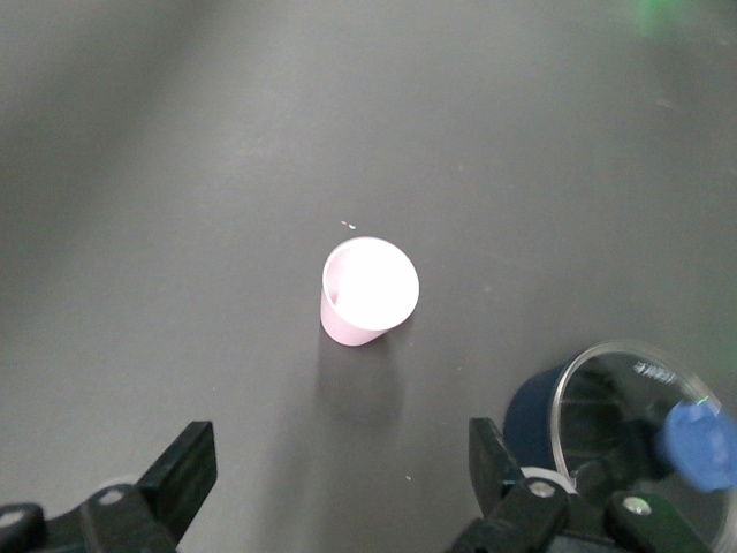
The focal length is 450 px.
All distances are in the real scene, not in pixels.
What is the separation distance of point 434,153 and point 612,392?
314 mm

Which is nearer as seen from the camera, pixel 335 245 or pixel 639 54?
pixel 335 245

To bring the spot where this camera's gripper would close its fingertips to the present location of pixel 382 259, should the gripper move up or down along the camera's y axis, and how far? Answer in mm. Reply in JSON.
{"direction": "up", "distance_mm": 80}

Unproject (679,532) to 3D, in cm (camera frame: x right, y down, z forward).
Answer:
(6.3, 5.1, 9.0)

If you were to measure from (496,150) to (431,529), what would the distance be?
42.4 cm

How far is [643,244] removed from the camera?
21.49 inches

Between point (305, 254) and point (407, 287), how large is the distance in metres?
0.120

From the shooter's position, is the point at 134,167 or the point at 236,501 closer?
the point at 236,501

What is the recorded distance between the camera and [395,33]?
591mm

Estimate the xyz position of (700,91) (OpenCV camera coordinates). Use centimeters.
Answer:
(53.1, -30.6, 71.5)

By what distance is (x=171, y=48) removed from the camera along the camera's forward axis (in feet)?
1.610

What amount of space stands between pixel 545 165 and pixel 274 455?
0.460m

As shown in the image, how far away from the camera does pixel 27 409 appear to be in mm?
325

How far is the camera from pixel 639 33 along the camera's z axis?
2.436ft

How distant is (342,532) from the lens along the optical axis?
0.342m

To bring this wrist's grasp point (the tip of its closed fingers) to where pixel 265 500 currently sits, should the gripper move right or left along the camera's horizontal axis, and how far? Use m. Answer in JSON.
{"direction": "left", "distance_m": 0.071}

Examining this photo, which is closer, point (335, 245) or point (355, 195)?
point (335, 245)

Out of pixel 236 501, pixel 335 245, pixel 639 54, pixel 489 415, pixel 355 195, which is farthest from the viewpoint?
pixel 639 54

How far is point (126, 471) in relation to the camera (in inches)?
12.77

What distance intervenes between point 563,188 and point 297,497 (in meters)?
0.459

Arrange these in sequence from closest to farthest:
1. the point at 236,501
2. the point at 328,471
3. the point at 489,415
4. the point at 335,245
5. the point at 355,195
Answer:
the point at 236,501, the point at 328,471, the point at 489,415, the point at 335,245, the point at 355,195

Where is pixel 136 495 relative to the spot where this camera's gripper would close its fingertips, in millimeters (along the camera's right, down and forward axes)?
(-48, -9, -55)

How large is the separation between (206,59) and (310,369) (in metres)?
0.368

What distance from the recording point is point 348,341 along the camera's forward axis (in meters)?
0.384

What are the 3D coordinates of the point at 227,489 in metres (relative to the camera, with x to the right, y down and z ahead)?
(-0.110, 0.157, 0.335)

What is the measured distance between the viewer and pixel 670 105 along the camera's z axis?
26.80 inches

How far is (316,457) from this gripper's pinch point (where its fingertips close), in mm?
214
